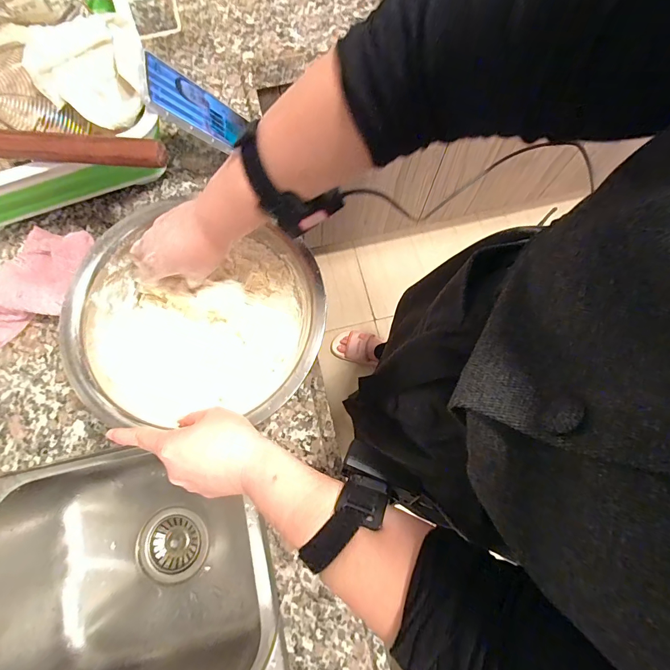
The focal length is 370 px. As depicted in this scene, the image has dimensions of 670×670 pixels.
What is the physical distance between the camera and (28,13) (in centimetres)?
46.5

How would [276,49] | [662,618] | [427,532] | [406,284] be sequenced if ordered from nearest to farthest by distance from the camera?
[662,618] < [427,532] < [276,49] < [406,284]

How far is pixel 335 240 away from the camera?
1428mm

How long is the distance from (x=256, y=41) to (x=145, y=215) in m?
0.410

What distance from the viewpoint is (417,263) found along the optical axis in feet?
4.698

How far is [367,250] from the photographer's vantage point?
143.5cm

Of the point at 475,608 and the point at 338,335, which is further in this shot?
the point at 338,335

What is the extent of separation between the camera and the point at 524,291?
218mm

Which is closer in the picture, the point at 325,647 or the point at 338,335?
the point at 325,647

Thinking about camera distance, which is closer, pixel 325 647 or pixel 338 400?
pixel 325 647

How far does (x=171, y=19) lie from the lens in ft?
2.028

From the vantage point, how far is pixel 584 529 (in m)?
0.167

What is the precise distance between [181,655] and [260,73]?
893mm

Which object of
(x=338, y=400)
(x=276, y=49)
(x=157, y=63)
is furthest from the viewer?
(x=338, y=400)

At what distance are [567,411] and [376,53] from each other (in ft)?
0.722

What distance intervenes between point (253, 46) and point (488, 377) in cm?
69.1

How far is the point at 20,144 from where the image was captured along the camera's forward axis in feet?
1.269

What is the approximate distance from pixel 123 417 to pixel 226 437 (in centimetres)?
13.1

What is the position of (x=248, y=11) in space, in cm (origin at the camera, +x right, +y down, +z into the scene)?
(-14.9, -56.1, 64.3)

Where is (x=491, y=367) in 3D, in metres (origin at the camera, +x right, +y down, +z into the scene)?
(0.089, 0.018, 0.210)

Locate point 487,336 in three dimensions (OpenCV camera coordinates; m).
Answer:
(0.093, 0.001, 0.226)

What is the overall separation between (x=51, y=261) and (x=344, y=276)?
3.317 ft

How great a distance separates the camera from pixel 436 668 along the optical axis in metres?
0.219
